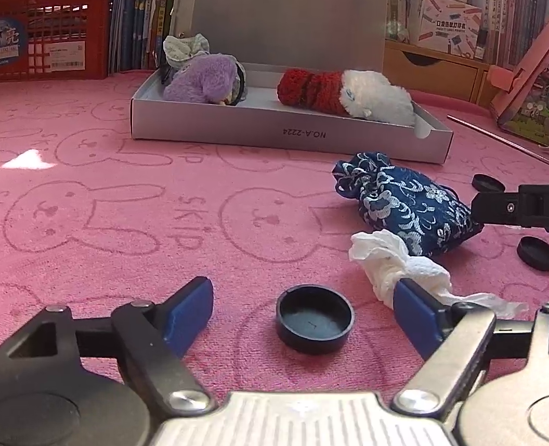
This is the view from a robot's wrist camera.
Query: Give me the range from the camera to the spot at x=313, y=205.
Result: 10.1 in
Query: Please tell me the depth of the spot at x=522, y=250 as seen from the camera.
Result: 8.9 in
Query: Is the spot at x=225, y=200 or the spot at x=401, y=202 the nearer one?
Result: the spot at x=401, y=202
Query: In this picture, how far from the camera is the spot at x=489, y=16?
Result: 21.2 in
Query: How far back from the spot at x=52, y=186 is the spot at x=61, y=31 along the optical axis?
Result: 8.4 in
